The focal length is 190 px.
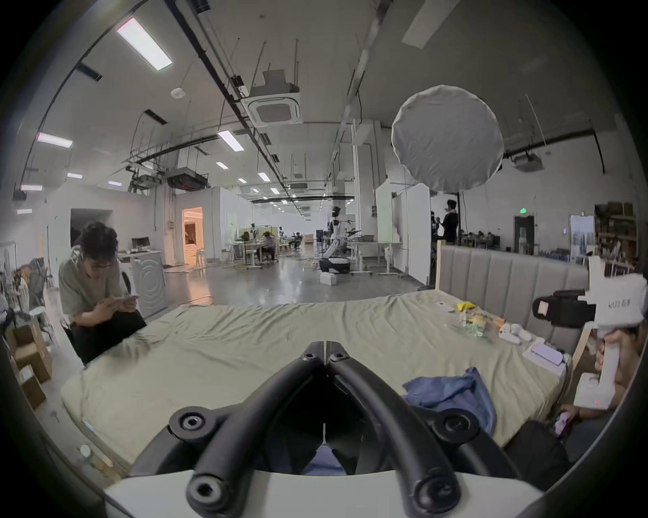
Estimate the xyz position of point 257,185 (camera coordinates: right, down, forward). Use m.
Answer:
(-2.995, -3.305, 7.807)

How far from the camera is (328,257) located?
4.494 meters

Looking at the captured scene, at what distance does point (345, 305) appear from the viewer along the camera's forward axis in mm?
1183

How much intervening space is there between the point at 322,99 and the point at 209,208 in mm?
5672

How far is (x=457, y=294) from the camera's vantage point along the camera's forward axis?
1.095 metres

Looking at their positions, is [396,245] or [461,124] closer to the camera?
[461,124]

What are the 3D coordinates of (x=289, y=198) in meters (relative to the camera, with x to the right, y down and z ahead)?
(-1.476, -2.618, 7.827)

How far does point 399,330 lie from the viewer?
0.813 metres

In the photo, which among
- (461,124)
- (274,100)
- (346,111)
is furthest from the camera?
(346,111)

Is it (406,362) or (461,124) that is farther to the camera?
(461,124)

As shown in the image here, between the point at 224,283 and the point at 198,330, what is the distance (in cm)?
346.9

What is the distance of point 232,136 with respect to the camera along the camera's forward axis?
12.036ft

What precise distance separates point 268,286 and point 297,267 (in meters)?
1.933

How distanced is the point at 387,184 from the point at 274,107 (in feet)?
9.641

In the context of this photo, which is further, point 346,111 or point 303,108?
point 303,108

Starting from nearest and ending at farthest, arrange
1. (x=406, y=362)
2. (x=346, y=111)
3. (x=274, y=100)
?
1. (x=406, y=362)
2. (x=274, y=100)
3. (x=346, y=111)

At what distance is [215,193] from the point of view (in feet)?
21.264

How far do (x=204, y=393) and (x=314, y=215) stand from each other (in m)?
8.152

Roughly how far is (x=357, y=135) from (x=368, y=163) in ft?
6.611

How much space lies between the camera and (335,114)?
17.950 feet

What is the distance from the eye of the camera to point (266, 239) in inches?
246.38

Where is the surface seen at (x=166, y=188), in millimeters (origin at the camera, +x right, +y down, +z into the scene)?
(-6423, -2937, 5743)

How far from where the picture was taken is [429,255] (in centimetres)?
278.4
